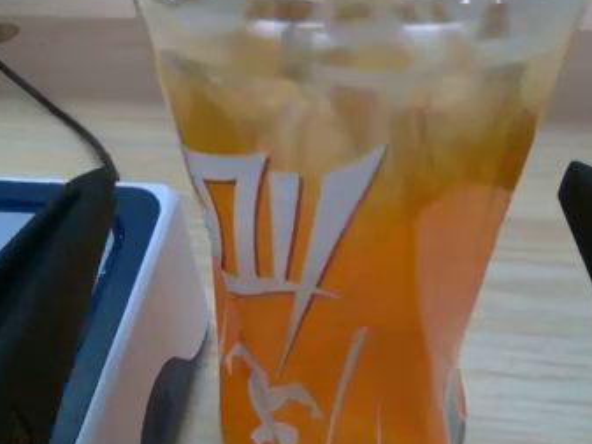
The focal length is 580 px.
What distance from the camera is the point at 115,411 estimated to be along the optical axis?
0.138 metres

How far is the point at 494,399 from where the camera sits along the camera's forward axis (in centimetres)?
20.0

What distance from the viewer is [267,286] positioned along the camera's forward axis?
0.097 metres

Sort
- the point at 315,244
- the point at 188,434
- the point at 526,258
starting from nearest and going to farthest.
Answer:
the point at 315,244, the point at 188,434, the point at 526,258

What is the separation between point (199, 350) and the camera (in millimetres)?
211

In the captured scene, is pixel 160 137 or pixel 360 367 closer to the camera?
pixel 360 367

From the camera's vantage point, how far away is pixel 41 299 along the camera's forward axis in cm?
8.5

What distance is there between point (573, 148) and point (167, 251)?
0.772 ft

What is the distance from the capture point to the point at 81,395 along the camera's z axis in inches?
5.27

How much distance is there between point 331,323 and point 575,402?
0.140m

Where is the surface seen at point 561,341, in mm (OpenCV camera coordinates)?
(100, 45, 216)

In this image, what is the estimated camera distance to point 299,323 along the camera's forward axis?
0.333 feet

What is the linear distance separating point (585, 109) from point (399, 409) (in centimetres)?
28.2

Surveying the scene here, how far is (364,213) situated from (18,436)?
0.056 metres

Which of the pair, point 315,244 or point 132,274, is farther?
point 132,274

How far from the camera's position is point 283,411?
4.70 inches

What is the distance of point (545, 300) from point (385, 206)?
0.177m

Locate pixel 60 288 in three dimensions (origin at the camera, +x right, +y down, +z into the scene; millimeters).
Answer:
(-38, 11, 92)

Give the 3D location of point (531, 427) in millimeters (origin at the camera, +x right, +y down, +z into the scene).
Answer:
(78, 69, 191)

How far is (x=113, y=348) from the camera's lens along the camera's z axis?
14.2cm

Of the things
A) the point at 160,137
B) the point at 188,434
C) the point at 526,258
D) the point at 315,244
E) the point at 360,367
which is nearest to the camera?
the point at 315,244

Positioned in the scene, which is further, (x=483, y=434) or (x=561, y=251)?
(x=561, y=251)

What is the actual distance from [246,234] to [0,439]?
0.043m
